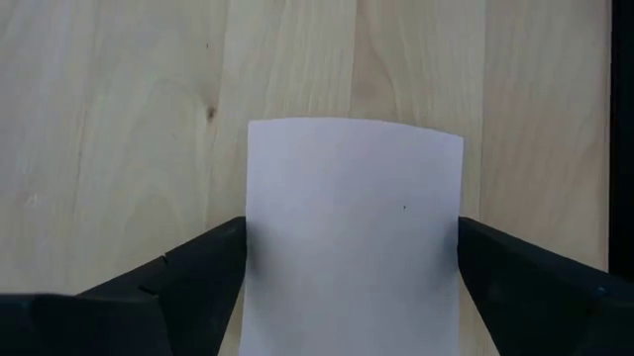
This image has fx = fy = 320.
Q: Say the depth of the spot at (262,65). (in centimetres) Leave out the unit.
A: 11.1
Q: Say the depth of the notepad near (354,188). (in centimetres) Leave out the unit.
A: 9.1
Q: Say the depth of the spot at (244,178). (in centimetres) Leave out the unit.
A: 10.9
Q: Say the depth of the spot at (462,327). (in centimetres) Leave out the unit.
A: 11.0
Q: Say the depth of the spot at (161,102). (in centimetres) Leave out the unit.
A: 10.9
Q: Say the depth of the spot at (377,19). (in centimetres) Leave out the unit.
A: 11.3
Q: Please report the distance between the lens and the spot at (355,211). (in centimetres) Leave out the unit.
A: 9.1
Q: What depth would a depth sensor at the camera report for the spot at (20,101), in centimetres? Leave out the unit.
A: 10.9
